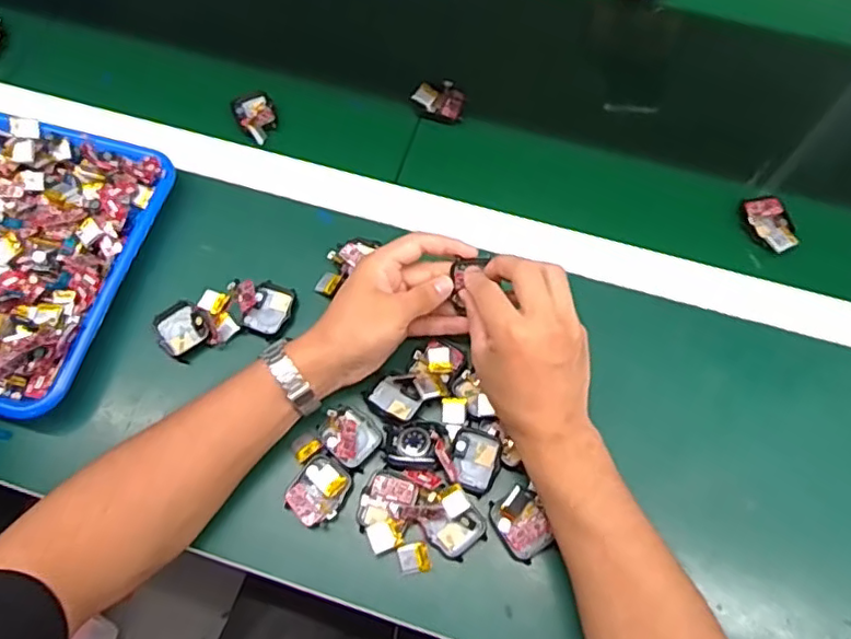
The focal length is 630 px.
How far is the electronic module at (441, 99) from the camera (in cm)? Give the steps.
Edge pixels: (409, 99), (466, 99)
Actual size ≈ 5.5 cm
Size in the image = 466 − 409 = 57 px
Depth = focal length × actual size / size in the image = 630 × 5.5 / 57 = 60.8 cm
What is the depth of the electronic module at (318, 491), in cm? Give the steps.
Edge pixels: (338, 463), (298, 520)
Actual size ≈ 5.1 cm
Size in the image = √((338 − 298)² + (520 − 463)²) = 70 px
Depth = focal length × actual size / size in the image = 630 × 5.1 / 70 = 45.9 cm
